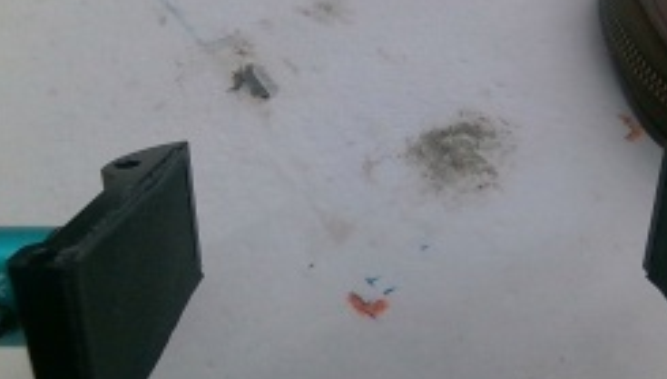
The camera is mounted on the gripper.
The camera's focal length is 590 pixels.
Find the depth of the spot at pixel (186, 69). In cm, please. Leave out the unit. 19
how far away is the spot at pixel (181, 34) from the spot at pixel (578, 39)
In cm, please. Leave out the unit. 14
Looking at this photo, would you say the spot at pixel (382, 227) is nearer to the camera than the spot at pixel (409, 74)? Yes.
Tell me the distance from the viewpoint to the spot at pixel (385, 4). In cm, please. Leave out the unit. 21
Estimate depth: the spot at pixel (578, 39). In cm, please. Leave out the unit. 20
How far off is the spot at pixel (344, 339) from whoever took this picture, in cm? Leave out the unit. 14
